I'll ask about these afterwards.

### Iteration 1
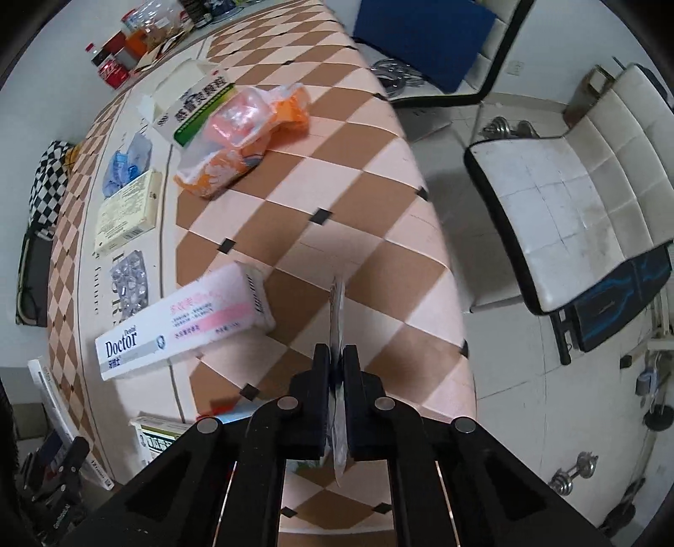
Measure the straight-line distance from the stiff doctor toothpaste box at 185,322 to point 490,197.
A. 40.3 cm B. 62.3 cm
B. 62.3 cm

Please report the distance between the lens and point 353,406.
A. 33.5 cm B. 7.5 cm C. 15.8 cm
B. 7.5 cm


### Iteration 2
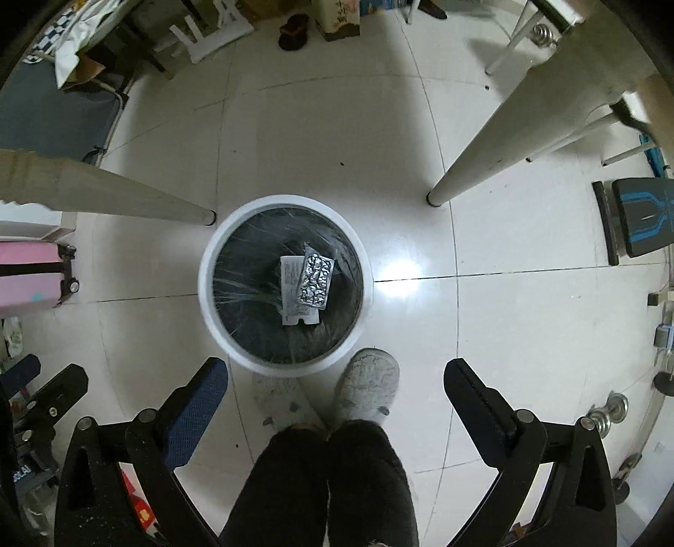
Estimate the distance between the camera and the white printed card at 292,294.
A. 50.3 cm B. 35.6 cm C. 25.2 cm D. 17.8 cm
A. 50.3 cm

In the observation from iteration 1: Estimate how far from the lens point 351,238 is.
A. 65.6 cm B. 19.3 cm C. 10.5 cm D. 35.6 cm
B. 19.3 cm

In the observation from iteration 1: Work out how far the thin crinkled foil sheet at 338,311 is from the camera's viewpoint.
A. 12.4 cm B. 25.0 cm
A. 12.4 cm

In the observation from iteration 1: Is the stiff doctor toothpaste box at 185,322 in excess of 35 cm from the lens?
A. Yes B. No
B. No

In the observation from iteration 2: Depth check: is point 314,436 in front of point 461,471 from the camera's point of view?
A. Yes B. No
A. Yes

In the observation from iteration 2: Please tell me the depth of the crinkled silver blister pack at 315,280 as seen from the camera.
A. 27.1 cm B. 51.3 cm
B. 51.3 cm

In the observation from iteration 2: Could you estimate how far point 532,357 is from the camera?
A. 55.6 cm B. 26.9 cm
A. 55.6 cm

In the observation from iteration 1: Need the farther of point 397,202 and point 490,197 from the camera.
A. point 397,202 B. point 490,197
B. point 490,197

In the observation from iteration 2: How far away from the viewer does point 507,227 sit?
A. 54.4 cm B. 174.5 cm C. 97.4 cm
A. 54.4 cm

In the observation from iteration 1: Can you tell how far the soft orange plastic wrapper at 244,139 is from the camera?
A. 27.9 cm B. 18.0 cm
B. 18.0 cm

